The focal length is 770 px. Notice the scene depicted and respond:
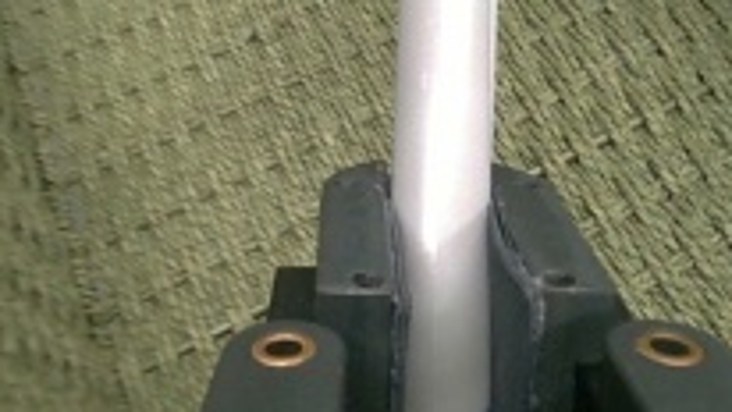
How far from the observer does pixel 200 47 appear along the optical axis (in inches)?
11.34

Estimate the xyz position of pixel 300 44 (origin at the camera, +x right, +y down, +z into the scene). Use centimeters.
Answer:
(-2.5, -6.0, 28.3)

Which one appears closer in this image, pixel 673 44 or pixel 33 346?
pixel 33 346

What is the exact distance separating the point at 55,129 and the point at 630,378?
258mm

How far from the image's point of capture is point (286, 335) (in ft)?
0.25

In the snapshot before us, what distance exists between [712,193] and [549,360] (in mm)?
189

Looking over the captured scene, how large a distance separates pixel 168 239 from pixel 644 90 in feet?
0.55

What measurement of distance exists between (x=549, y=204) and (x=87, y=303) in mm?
195

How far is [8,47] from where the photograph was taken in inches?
11.65

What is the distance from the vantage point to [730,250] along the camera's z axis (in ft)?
0.78

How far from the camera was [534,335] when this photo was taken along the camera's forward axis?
7.9cm

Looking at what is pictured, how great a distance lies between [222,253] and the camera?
25.6 centimetres

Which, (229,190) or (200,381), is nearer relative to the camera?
(200,381)

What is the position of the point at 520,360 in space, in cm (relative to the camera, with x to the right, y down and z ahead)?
(1.6, 1.6, 8.3)

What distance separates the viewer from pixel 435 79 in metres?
0.10

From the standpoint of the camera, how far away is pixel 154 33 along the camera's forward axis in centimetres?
29.3

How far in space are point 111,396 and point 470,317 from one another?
173mm

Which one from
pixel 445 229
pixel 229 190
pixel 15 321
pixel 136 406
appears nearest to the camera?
pixel 445 229

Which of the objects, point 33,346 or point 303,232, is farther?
point 303,232

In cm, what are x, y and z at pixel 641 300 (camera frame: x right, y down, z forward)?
(8.3, 2.8, 23.5)

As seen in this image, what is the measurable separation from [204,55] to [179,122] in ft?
0.10

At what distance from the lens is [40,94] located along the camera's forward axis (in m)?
0.29

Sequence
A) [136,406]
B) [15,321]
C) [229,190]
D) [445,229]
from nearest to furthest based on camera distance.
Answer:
[445,229] < [15,321] < [136,406] < [229,190]
